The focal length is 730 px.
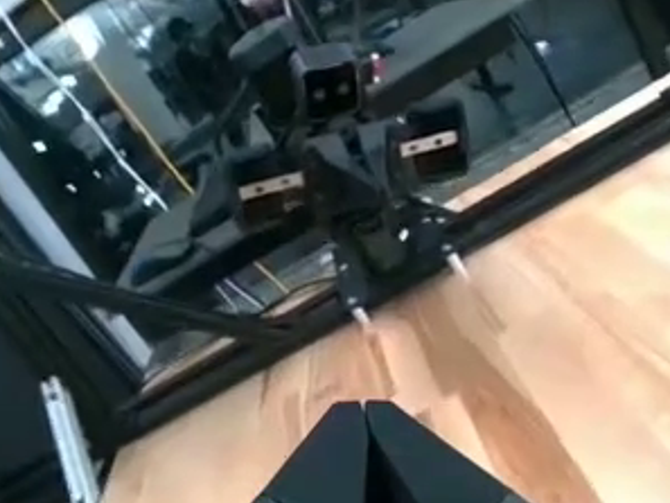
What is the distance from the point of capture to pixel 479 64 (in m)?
1.097

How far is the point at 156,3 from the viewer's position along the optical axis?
359.5cm

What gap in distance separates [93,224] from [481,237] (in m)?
3.335

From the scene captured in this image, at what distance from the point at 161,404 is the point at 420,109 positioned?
16.90 inches

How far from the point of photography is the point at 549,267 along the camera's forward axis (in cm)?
63.0

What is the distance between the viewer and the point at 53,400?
2.414 feet

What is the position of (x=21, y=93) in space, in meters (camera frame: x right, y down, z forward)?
(-1.552, -0.777, 3.593)

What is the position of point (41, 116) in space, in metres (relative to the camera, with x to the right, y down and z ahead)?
(-1.466, -0.671, 3.627)

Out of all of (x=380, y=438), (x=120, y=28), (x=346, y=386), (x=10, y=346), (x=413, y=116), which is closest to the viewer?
(x=380, y=438)

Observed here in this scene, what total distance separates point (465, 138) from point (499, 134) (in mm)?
3277

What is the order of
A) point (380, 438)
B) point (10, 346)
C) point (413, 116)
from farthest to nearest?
1. point (10, 346)
2. point (413, 116)
3. point (380, 438)

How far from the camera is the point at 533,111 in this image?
3.731 meters

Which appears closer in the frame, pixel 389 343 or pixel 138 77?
pixel 389 343

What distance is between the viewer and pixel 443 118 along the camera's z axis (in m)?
0.573

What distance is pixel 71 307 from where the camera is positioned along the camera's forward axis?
0.765 meters

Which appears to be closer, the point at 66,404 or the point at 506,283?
the point at 506,283

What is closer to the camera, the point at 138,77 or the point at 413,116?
the point at 413,116

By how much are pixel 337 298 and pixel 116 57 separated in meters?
3.201

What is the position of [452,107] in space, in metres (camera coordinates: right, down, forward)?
(0.089, -0.109, 0.573)

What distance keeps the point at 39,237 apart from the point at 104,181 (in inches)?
17.50

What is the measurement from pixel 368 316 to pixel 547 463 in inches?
13.07

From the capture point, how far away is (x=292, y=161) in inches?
21.89

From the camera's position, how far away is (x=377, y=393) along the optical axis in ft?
1.947
